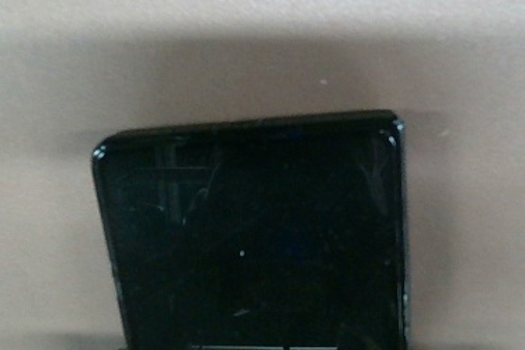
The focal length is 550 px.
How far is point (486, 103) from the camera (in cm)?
12.9
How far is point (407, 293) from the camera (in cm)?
12.9
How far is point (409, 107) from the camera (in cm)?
13.0
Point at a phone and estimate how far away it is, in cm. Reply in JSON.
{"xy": [257, 231], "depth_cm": 12.3}
